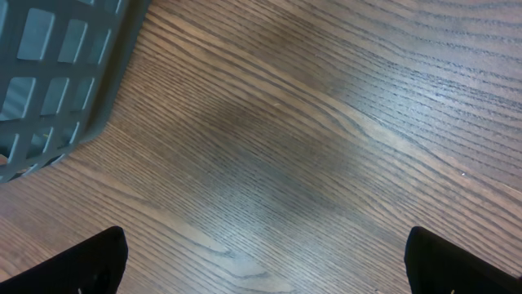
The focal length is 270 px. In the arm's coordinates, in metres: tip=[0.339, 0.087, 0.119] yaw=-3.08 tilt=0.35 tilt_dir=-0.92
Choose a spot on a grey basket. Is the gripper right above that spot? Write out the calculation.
Grey basket: pixel (51, 113)
Where the gripper would land: (292, 164)
Offset right in the picture ≈ -0.153 m
Offset up in the picture ≈ 0.041 m
Picture right, in the arm's axes = (cos(yaw), sin(yaw)) = (cos(-3.08), sin(-3.08)) = (-0.998, -0.062)
Picture up, in the arm's axes = (-sin(yaw), cos(yaw)) = (0.062, -0.998)
Move = offset right × picture right + offset up × picture up = -0.153 × (-0.998, -0.062) + 0.041 × (0.062, -0.998) = (0.155, -0.031) m
New position = tip + move = (0.339, 0.087) + (0.155, -0.031) = (0.494, 0.056) m
Distance to move = √(0.155² + (-0.031)²) = 0.158 m
Lined up (within 0.02 m)? 0.158 ≥ 0.02, so no
